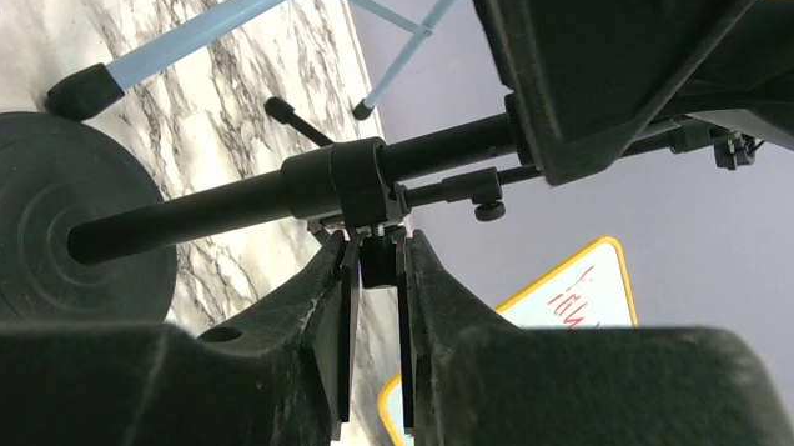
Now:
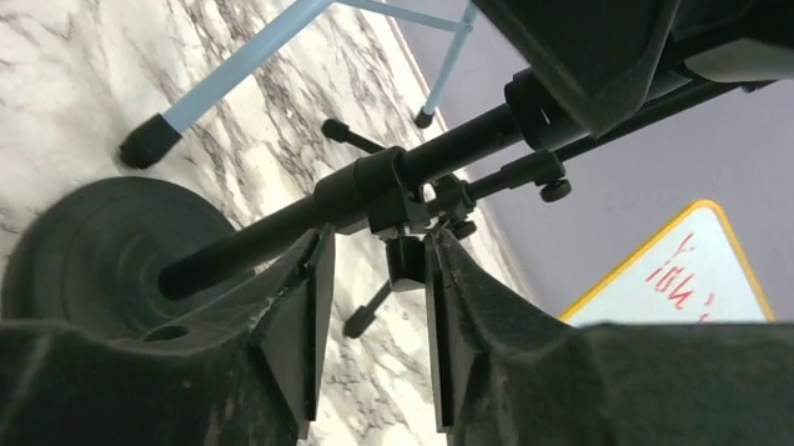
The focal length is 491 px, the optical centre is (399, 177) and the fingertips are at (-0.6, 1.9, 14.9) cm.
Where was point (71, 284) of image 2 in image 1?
out of view
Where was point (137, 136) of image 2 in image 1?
[71, 84]
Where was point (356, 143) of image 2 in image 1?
[297, 125]
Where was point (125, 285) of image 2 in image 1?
[28, 240]
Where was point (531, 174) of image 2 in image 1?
[470, 191]
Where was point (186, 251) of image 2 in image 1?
[105, 212]
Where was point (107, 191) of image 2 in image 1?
[22, 126]
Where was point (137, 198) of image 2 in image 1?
[59, 141]
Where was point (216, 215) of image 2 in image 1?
[146, 179]
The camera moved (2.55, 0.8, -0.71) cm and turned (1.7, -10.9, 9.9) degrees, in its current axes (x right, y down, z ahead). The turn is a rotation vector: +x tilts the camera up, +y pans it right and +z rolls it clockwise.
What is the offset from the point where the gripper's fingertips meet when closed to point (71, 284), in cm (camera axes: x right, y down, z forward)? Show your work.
Same point in image 1: out of view, so can't triangulate
Depth: about 18.8 cm
Right of the camera: about -12.7 cm
Down from the camera: about 4.2 cm
Offset = (right, down, depth) - fingertips = (-12.7, 4.2, 18.8) - (-0.6, 1.9, 14.9) = (-12.1, 2.3, 3.9) cm
Would closing now pinch that exact spot? no
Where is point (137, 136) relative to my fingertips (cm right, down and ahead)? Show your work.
Same point in image 1: (71, 84)
Lens distortion: small
With the camera's turn undone = (71, 84) rotated by (-1.7, 10.9, -9.9) degrees = (184, 152)
Shift in x = 184 - 137 = 47 px
Pixels from centre = 184 - 399 = -215 px
Depth = (focal length * move right - pixels from centre * move ahead) / shift = (491 * 2.55 - (-215) * (-0.71)) / 47 = (1252.05 - 152.65) / 47 = 1099.4 / 47 = 23.4 cm
Right of the camera = (x - centre x) * depth / focal length = (137 - 399) * 23.4 / 491 = -12.5 cm
Down from the camera = (y - centre y) * depth / focal length = (136 - 177) * 23.4 / 491 = -2.0 cm
Offset = (right, down, depth) - fingertips = (-12.5, -2.0, 23.4) - (-0.6, 1.9, 14.9) = (-11.9, -3.9, 8.5) cm
Would closing now pinch that exact spot? no
